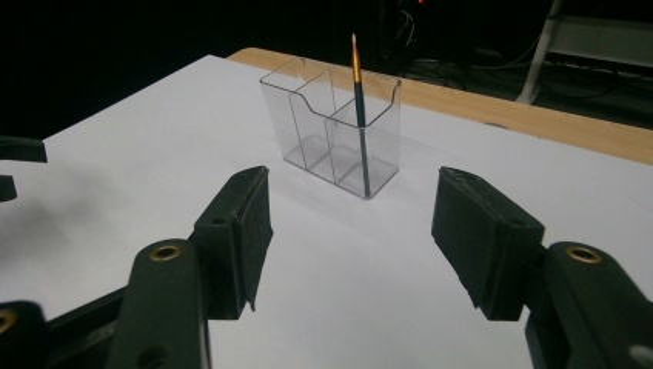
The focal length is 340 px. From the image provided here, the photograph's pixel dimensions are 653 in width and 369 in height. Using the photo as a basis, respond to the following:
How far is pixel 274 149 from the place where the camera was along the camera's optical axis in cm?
41.7

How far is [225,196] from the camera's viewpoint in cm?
8.5

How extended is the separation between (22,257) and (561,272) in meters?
0.454

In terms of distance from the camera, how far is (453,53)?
175.2 centimetres

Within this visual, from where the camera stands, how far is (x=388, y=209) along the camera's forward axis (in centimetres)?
32.1

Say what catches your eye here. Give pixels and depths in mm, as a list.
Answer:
- organizer [319,126]: 307 mm

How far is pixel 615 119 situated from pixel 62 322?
6.409 feet

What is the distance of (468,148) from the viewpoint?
14.47 inches

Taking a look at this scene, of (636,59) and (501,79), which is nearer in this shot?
(636,59)

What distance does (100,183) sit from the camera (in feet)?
1.362

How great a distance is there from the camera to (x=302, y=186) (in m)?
0.361

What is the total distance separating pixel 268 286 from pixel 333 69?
0.214 meters

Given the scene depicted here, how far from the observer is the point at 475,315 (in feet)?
0.784

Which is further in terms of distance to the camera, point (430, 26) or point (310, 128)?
point (430, 26)

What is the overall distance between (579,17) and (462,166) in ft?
4.666

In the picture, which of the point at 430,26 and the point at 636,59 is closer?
the point at 636,59

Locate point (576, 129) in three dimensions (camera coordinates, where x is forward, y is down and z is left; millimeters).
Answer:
(400, -66, -302)

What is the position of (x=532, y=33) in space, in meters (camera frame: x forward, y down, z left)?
(1.663, -0.759, -1.032)
